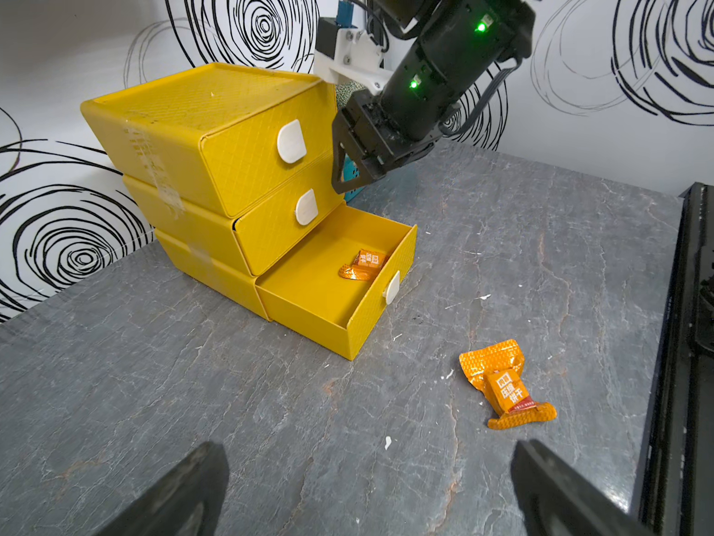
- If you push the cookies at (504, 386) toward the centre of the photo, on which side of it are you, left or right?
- right
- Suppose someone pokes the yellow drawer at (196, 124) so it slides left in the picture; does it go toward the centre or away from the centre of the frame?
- away from the centre
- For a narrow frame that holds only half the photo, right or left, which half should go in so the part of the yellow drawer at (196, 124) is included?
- left
